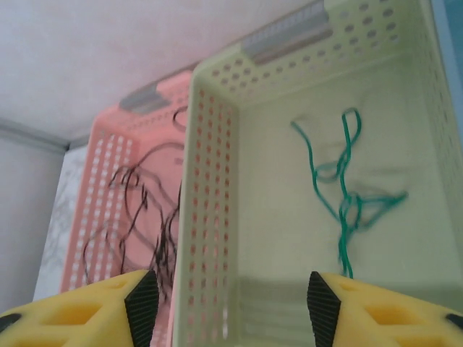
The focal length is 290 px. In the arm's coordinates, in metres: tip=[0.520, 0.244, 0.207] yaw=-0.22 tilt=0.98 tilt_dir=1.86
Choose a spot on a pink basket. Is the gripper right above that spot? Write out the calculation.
Pink basket: at (123, 136)
Spot straight below the gripper: (366, 284)
Gap right in the image: about -0.313 m
Gap up in the image: about 0.214 m
Image right, in the arm's axes = (cos(yaw), sin(yaw)) = (cos(-0.22), sin(-0.22)) = (0.976, -0.218)
Image up, in the arm's axes = (-sin(yaw), cos(yaw)) = (0.218, 0.976)
Move = gap right * image right + gap up * image up = -0.313 * (0.976, -0.218) + 0.214 * (0.218, 0.976) = (-0.259, 0.277) m
Goal = tip + move = (0.520, 0.244) + (-0.259, 0.277) = (0.261, 0.521) m
Length of the move = sqrt((-0.259)^2 + 0.277^2) = 0.379 m
Lined up (within 0.02 m)? 0.379 >= 0.02, so no
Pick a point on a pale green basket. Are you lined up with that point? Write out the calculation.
Pale green basket: at (257, 230)
Spot straight below the gripper: (366, 284)
Gap right in the image: about -0.100 m
Gap up in the image: about 0.052 m
Image right, in the arm's axes = (cos(yaw), sin(yaw)) = (cos(-0.22), sin(-0.22)) = (0.976, -0.218)
Image up, in the arm's axes = (-sin(yaw), cos(yaw)) = (0.218, 0.976)
Move = gap right * image right + gap up * image up = -0.100 * (0.976, -0.218) + 0.052 * (0.218, 0.976) = (-0.086, 0.073) m
Goal = tip + move = (0.520, 0.244) + (-0.086, 0.073) = (0.434, 0.317) m
Length of the move = sqrt((-0.086)^2 + 0.073^2) = 0.113 m
Lined up (within 0.02 m)? 0.113 >= 0.02, so no
